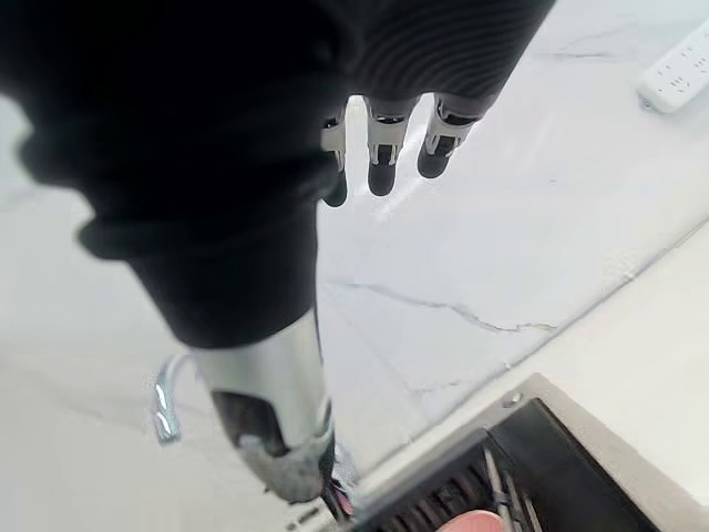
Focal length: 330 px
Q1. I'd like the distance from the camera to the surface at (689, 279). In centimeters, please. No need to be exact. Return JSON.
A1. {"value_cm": 46}

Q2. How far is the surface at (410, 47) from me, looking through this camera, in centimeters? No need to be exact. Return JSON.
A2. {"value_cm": 7}

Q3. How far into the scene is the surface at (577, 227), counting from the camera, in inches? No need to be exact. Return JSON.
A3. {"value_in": 20}

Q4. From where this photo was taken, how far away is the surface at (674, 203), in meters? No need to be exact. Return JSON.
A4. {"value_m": 0.50}

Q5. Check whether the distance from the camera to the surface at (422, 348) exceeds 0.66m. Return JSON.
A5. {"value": false}

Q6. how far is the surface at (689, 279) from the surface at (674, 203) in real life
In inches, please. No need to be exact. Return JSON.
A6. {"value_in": 5}

